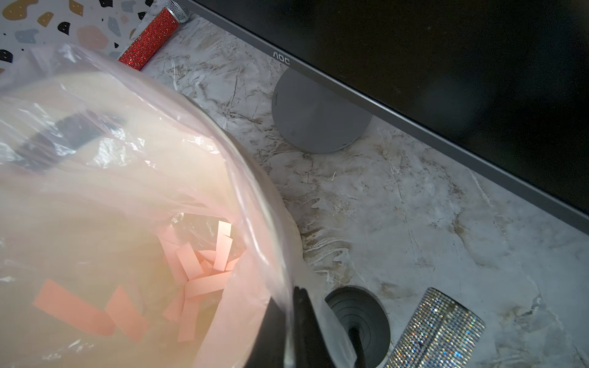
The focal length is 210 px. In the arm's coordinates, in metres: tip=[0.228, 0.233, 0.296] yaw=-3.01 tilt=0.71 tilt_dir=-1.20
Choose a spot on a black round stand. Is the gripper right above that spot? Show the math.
Black round stand: at (356, 316)
Where the gripper would land: (322, 251)
Error right in the image ~ 0.052 m
Error up in the image ~ -0.092 m
Image right, in the arm's axes = (cos(yaw), sin(yaw)) = (cos(-3.01), sin(-3.01)) = (-0.991, -0.131)
Image up, in the arm's axes = (-sin(yaw), cos(yaw)) = (0.131, -0.991)
Move = error right * image right + error up * image up = 0.052 * (-0.991, -0.131) + (-0.092) * (0.131, -0.991) = (-0.064, 0.084) m
Target = tip + move = (0.228, 0.233) + (-0.064, 0.084) = (0.164, 0.317) m
Distance to move = sqrt((-0.064)**2 + 0.084**2) = 0.106 m
Lined up (within 0.02 m)? 0.106 >= 0.02, so no
